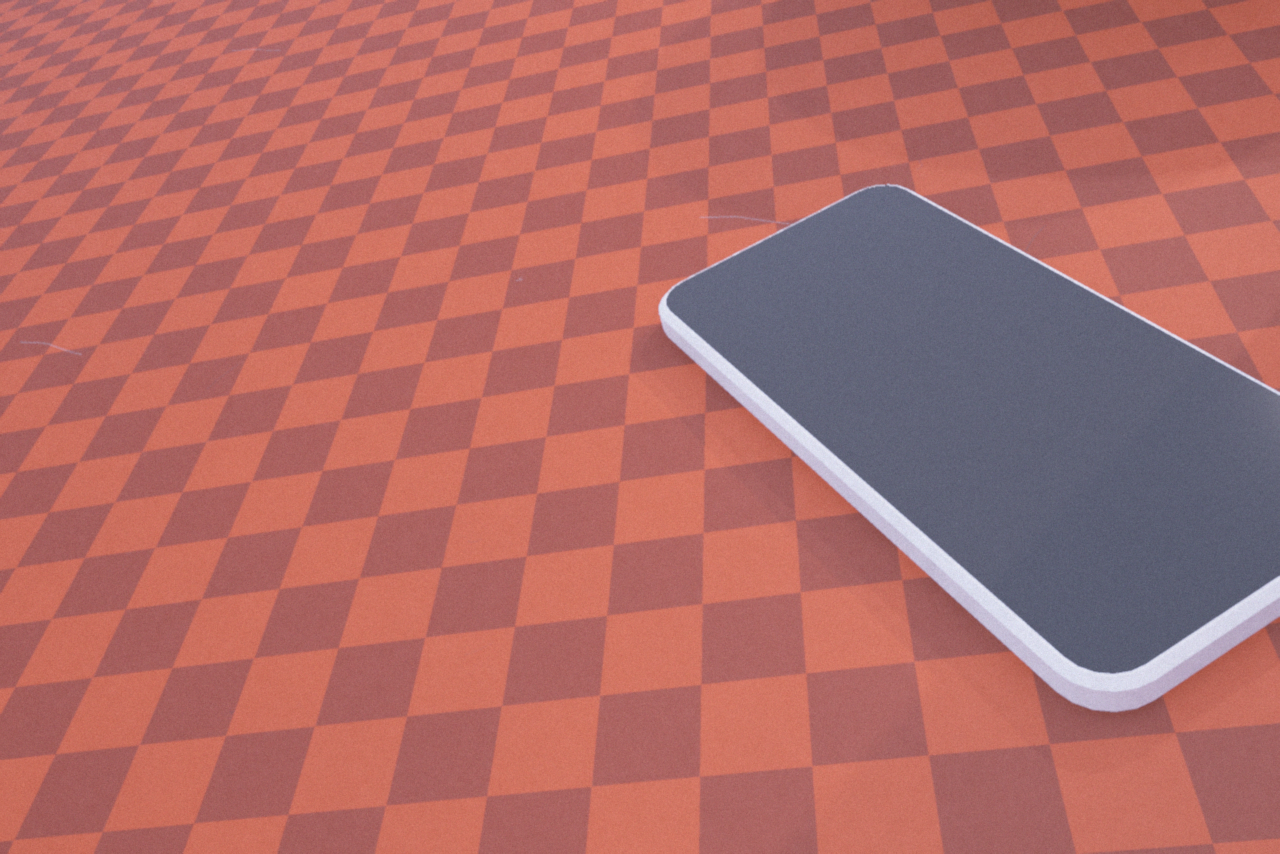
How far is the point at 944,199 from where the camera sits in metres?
0.30

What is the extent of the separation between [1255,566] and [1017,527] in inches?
1.42

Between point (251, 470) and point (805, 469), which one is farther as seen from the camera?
point (251, 470)

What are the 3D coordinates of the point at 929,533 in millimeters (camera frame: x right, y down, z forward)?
(50, 18, 207)

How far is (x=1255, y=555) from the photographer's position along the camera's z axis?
0.19 m

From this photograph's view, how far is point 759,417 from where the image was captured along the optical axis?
0.25 meters

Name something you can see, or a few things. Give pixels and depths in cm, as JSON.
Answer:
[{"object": "phone", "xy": [1008, 436], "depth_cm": 22.0}]

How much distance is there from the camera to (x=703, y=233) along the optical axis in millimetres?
313

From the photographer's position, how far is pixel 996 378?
0.762 ft

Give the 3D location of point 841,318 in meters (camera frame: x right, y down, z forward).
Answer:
(0.043, -0.023, 0.258)

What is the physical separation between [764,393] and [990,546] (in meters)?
0.06

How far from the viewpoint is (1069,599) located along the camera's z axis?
0.622 ft

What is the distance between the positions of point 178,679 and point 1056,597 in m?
0.16

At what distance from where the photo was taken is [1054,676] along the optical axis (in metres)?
0.18

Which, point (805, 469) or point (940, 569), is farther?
point (805, 469)

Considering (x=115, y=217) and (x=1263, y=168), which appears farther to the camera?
(x=115, y=217)

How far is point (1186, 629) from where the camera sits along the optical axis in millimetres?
180

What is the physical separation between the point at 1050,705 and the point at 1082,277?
113 millimetres
